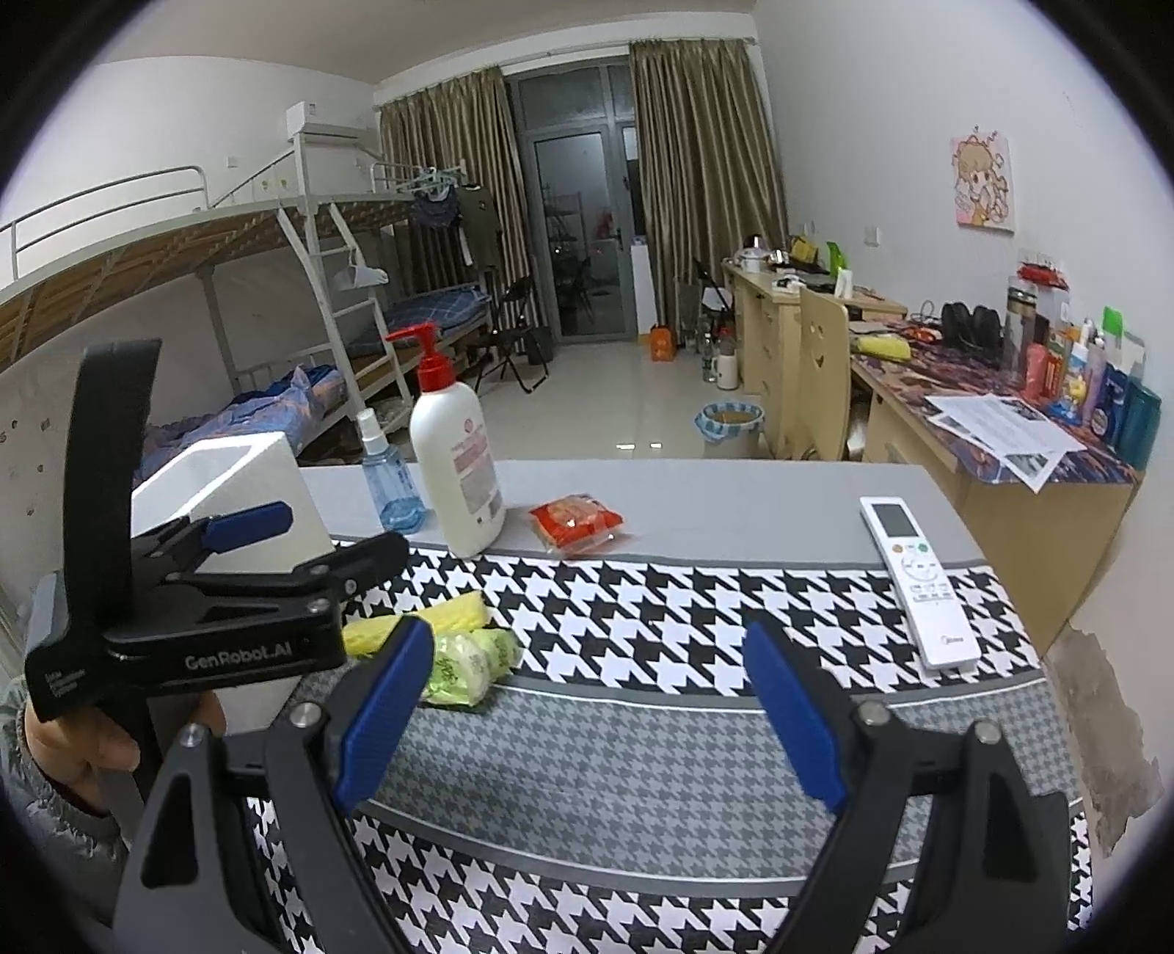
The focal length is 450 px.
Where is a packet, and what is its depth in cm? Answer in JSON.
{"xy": [577, 522], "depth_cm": 36.9}
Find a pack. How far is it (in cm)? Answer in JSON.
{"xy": [467, 665], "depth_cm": 24.9}
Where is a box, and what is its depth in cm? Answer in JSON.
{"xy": [235, 492], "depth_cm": 22.5}
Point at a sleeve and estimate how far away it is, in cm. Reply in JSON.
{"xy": [458, 613], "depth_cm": 28.4}
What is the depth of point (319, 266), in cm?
155.0
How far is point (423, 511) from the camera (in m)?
0.454
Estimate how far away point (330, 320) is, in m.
1.589
